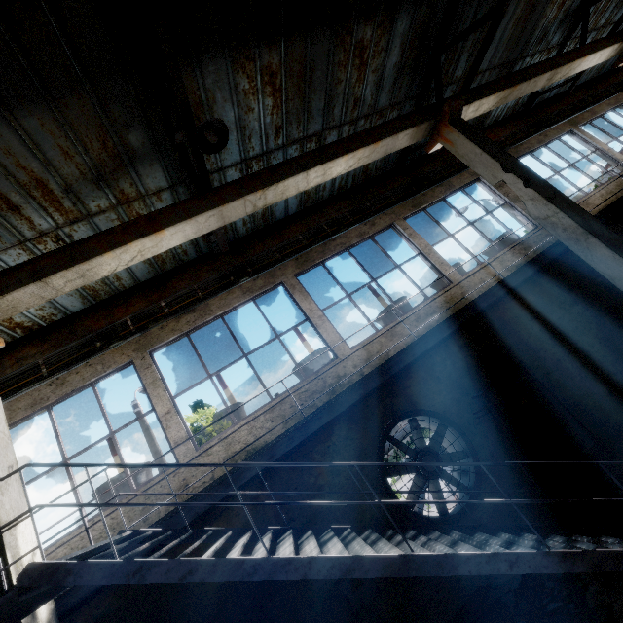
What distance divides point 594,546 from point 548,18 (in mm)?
13901

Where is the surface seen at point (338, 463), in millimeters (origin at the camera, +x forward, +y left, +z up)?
(2506, -215, -1226)

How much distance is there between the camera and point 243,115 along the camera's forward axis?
636 centimetres

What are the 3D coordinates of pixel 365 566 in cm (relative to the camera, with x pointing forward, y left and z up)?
(220, -38, -180)

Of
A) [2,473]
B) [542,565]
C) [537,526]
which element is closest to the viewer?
[542,565]

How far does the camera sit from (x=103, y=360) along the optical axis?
7191mm

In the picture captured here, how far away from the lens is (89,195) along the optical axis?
19.1 feet

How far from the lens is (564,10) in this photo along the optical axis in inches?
382

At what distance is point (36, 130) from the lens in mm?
4691

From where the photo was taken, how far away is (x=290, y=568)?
2.17m

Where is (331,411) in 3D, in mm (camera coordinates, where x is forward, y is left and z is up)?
(4703, -301, -1506)

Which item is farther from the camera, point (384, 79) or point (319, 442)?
point (384, 79)

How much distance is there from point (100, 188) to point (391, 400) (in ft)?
24.3

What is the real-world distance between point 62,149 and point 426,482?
9111mm

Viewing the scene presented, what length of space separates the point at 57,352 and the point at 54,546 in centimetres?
380

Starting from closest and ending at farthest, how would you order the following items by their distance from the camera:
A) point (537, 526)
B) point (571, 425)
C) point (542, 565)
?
point (542, 565) → point (537, 526) → point (571, 425)

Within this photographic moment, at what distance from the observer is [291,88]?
21.3 feet

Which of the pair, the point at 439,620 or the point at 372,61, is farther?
the point at 372,61

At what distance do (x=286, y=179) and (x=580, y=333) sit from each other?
8.66 m

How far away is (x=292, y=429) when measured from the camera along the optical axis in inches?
175

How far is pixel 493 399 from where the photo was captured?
6.86 m

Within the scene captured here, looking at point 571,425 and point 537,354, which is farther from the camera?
point 537,354

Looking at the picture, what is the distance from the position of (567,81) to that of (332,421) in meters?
14.8
